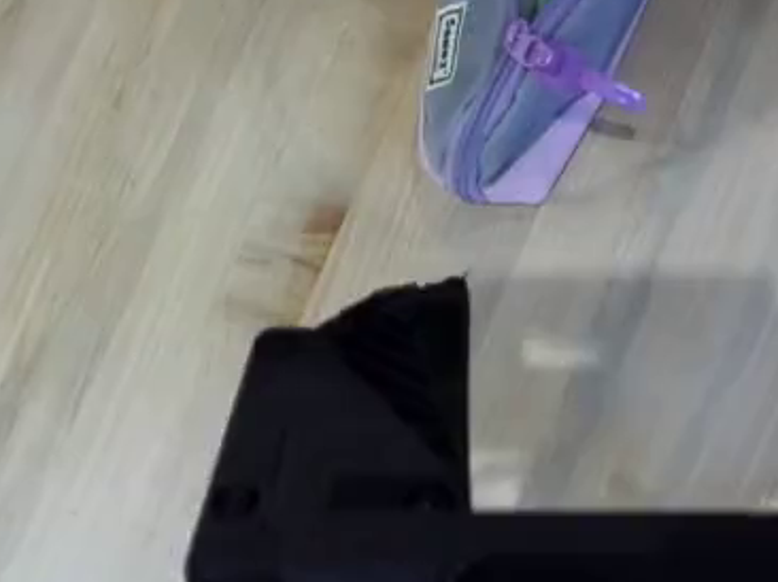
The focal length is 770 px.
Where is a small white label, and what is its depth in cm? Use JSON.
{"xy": [449, 20], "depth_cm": 35.5}
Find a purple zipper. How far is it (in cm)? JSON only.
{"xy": [553, 11], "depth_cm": 30.2}
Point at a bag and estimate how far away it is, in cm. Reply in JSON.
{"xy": [521, 83], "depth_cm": 31.2}
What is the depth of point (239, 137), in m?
0.41
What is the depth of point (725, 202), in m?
0.38
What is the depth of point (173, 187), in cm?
41.6
